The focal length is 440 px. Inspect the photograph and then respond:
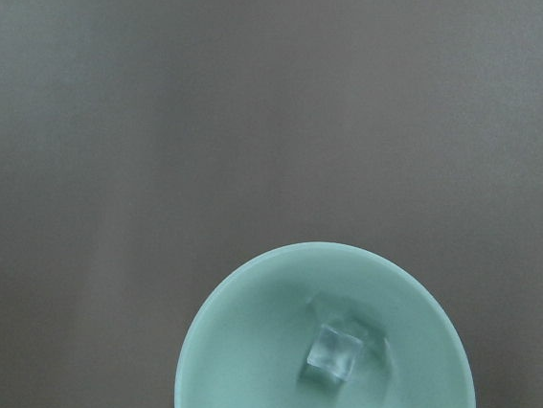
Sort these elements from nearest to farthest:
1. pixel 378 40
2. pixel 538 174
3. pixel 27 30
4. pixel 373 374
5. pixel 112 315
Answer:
pixel 373 374
pixel 538 174
pixel 112 315
pixel 378 40
pixel 27 30

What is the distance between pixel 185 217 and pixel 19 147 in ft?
0.519

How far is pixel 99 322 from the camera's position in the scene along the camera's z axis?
0.952ft

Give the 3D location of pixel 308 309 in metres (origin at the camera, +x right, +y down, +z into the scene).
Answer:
(0.021, 0.061, 0.254)

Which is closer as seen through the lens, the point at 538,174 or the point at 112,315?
the point at 538,174

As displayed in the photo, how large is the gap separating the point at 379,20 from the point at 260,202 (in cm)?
15.8

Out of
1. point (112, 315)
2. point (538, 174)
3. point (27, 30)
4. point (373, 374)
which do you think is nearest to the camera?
point (373, 374)

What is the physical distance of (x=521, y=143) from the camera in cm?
27.0

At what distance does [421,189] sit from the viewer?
274 mm

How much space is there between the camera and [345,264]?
220mm

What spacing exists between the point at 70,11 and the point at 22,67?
0.205ft

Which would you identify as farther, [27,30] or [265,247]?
[27,30]

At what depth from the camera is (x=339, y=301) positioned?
0.246 meters

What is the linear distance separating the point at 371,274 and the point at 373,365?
0.060 m

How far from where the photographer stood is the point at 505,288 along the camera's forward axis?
247mm

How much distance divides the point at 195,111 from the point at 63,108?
0.113m

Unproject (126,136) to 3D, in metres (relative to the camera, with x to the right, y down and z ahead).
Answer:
(-0.107, -0.050, 0.329)

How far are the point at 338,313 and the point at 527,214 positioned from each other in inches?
4.92

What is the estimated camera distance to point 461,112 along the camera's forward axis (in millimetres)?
284

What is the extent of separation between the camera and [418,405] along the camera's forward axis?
0.220m

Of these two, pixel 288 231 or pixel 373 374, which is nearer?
pixel 373 374

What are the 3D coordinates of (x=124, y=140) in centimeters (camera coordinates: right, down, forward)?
(-10.8, -4.7, 32.9)

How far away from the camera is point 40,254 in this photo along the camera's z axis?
0.316 metres
